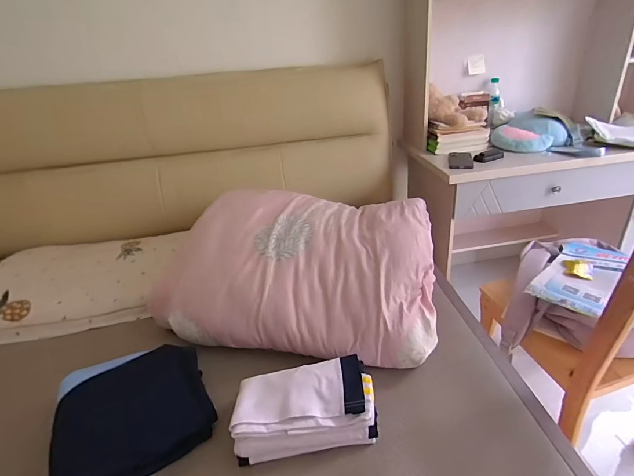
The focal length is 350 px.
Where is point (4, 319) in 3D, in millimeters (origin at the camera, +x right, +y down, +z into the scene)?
(-862, 226, 1055)

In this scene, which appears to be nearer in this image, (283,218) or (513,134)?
(283,218)

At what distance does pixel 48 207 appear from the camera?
1819 millimetres

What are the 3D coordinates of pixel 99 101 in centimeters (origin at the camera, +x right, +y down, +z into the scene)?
(-105.6, -67.2, 180.2)

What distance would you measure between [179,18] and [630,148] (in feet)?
7.43

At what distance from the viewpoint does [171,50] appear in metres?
2.07

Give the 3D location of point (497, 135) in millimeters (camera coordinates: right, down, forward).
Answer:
(717, -403, 1314)

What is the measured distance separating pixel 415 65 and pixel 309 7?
0.82 meters

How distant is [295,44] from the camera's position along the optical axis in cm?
193.2

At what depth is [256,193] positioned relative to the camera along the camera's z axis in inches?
45.58

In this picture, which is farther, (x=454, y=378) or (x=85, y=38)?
(x=85, y=38)

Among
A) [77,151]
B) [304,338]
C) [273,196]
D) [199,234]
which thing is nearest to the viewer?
[304,338]

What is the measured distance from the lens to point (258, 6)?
186.1 cm

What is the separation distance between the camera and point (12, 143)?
1682 millimetres

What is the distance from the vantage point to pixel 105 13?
1.85 metres

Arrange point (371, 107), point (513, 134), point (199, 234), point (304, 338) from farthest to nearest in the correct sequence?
1. point (371, 107)
2. point (513, 134)
3. point (199, 234)
4. point (304, 338)

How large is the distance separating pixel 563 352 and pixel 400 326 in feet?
1.46

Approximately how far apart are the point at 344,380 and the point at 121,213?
68.23 inches

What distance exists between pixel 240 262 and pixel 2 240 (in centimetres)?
148.7

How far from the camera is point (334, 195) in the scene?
4.751 feet

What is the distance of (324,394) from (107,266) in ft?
2.89

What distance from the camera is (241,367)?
873mm

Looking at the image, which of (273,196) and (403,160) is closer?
(273,196)
